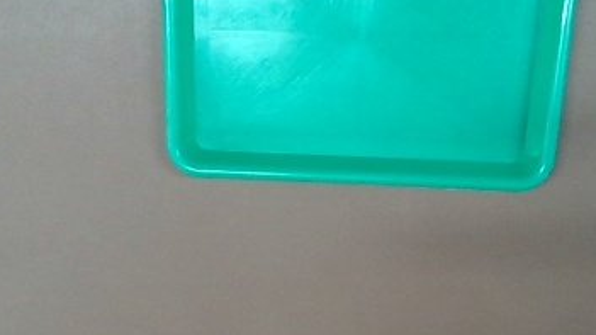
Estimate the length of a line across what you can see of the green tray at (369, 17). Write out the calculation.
Real size: about 33.3 cm
Edges: (165, 23), (569, 29)
Size in the image = sqrt((569 - 165)^2 + (29 - 23)^2) = 404 px
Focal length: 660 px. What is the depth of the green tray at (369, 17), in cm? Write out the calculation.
Depth = focal length * real size / size in the image = 660 * 33.3 / 404 = 54.4 cm
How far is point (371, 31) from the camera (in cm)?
56.6
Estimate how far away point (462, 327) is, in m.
0.64
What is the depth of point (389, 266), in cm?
62.7
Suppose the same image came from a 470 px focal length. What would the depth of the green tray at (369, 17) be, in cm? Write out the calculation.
Depth = focal length * real size / size in the image = 470 * 33.3 / 404 = 38.7 cm
